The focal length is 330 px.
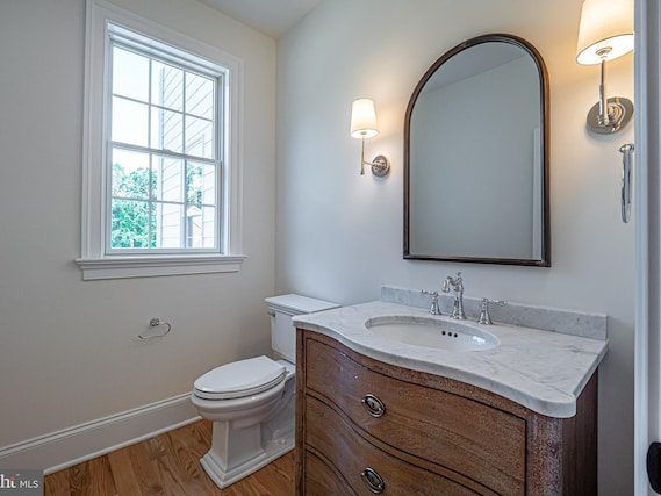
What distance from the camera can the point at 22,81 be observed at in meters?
1.65

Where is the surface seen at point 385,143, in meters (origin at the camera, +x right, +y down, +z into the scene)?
(0.29, -0.56, 1.76)

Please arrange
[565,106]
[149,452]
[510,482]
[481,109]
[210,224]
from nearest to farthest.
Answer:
[510,482], [565,106], [481,109], [149,452], [210,224]

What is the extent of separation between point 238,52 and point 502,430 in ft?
8.74

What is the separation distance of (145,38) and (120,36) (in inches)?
5.3

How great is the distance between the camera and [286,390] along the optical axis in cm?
194

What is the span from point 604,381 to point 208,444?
1.96 metres

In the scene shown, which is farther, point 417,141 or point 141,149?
point 141,149

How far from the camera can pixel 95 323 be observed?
1.86m

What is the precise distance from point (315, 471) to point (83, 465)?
4.50 ft

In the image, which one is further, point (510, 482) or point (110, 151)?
point (110, 151)

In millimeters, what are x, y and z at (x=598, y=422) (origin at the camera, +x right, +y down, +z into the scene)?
(910, 590, 1103)

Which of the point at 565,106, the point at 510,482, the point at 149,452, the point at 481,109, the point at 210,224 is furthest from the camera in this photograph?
the point at 210,224

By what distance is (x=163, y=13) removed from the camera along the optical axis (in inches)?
80.8

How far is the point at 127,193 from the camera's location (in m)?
2.03

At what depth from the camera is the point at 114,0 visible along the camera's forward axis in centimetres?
188

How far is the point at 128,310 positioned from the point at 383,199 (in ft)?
5.35

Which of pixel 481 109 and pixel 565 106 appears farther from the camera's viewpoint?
pixel 481 109

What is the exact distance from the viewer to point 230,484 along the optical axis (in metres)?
1.60

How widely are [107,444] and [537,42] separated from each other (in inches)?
112

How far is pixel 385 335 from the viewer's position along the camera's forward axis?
141 centimetres

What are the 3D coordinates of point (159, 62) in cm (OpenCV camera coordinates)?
(-112, -122, 217)

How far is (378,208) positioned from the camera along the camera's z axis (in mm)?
1809
